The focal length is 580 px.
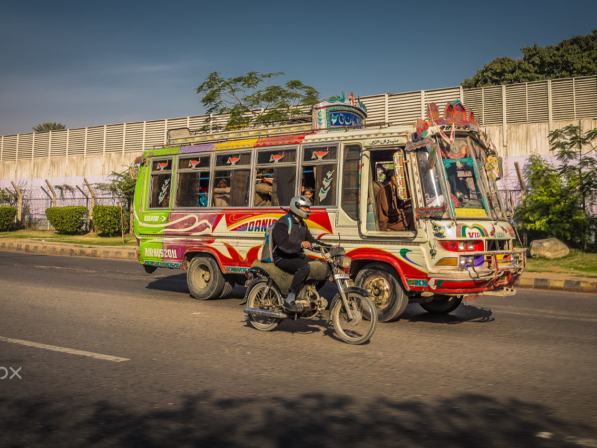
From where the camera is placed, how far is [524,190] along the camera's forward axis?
17.3 metres

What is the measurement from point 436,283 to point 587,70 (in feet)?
100

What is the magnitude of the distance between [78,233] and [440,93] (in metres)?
17.7

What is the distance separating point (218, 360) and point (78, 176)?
2780 cm

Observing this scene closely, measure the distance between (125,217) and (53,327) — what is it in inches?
735

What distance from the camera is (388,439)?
363 centimetres

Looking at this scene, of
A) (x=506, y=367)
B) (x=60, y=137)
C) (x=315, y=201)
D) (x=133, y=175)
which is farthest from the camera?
(x=60, y=137)

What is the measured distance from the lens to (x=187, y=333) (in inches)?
280

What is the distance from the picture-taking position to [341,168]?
864cm

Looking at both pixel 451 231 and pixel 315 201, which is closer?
pixel 451 231

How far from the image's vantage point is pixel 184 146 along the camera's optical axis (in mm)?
10789

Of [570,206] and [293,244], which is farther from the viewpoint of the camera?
[570,206]

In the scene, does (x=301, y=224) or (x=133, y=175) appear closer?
(x=301, y=224)

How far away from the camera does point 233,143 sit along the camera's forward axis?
33.3 ft

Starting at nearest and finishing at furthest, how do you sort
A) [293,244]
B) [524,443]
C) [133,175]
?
[524,443]
[293,244]
[133,175]

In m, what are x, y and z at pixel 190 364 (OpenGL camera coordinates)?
(-1.03, -1.35, -5.58)

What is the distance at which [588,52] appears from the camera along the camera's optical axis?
33.3 meters

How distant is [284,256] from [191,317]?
1.97 meters

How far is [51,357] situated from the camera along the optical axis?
587 cm

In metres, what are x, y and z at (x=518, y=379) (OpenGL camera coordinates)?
(1.93, -1.37, -5.05)

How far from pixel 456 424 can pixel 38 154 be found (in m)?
33.8

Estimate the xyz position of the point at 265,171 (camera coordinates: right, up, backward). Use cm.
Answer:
(-55, 87, -960)

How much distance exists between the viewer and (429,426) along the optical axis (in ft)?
12.7
